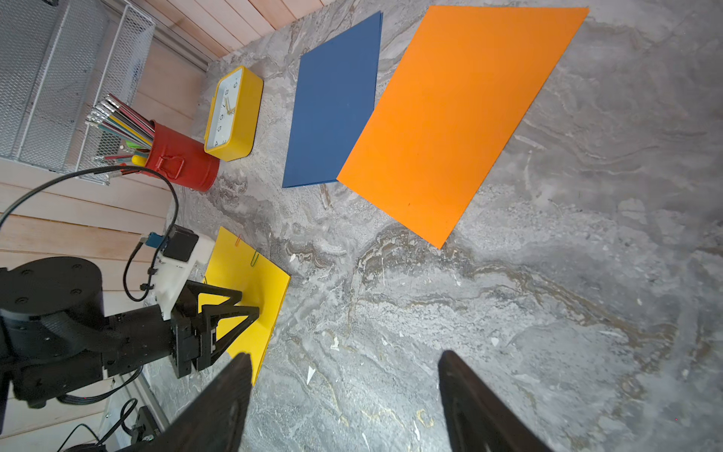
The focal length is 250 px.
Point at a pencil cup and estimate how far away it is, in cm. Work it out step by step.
Location: (179, 159)
Endpoints: (171, 181), (191, 138)
Apparent size = √((191 − 171)² + (181 − 138)²) = 47 px
Physical size ≈ 8.5 cm
Distance = focal length × physical size ÷ apparent size = 250 × 8.5 ÷ 47 = 45.2 cm
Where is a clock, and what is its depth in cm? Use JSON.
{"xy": [237, 99], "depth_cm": 43.7}
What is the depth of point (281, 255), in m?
0.36
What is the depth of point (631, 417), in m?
0.15
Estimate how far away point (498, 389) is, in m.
0.19
